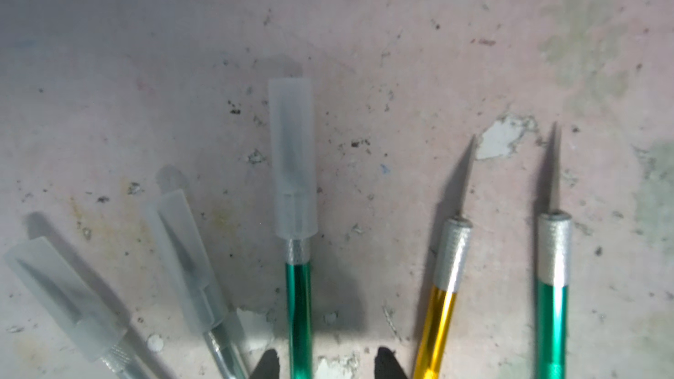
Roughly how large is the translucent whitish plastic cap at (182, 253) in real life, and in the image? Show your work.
Actual span ≈ 4.1 cm
Edge pixels: (161, 196), (211, 328)
Span in pixels = √((211 - 161)² + (328 - 196)²) = 141 px
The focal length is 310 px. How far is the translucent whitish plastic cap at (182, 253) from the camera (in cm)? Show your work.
Depth = focal length × actual span / span in pixels = 310 × 4.1 / 141 = 9.0 cm
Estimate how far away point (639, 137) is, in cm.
8.6
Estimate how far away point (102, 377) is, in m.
0.109
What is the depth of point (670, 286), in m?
0.097
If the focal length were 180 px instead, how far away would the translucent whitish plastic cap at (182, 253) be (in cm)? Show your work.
Depth = focal length × actual span / span in pixels = 180 × 4.1 / 141 = 5.2 cm
